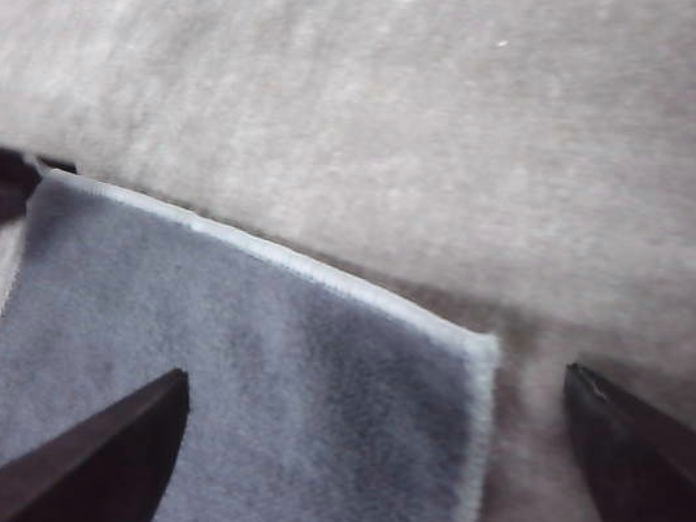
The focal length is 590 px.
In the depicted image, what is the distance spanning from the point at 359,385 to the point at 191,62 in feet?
0.542

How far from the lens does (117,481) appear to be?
0.097 metres

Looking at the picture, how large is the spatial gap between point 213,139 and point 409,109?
0.280 ft

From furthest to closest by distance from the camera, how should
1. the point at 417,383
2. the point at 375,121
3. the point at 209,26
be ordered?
the point at 209,26 → the point at 375,121 → the point at 417,383

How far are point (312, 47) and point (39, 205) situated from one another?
0.497 feet

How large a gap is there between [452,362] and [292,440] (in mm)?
51

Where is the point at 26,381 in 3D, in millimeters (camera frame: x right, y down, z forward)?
(-127, 48, 242)

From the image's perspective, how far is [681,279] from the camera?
0.392ft

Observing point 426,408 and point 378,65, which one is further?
point 378,65

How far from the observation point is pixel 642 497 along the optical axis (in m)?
0.094

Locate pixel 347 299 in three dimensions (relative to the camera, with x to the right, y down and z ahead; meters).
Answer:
(0.000, 0.011, 0.166)

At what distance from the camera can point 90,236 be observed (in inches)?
9.84

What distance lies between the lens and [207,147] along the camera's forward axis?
22.6cm

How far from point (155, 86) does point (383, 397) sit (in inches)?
7.15

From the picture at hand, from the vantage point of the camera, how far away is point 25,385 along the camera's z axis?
24.1 centimetres

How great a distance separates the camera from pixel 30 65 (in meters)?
0.342

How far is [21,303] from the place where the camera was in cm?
26.4

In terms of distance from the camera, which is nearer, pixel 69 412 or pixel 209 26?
pixel 69 412

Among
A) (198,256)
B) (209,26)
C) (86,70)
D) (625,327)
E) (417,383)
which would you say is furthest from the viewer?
(86,70)

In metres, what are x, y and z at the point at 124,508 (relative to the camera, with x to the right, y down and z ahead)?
(-0.037, 0.041, 0.100)

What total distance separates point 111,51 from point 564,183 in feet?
0.795

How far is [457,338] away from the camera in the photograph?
14.3cm

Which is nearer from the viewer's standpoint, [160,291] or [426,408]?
[426,408]
